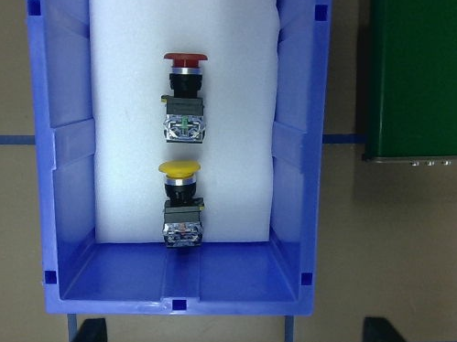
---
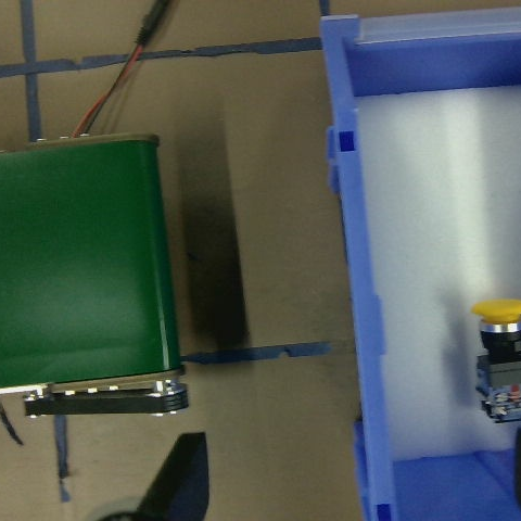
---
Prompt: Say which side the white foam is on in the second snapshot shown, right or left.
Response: Right.

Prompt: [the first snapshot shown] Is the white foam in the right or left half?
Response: Left.

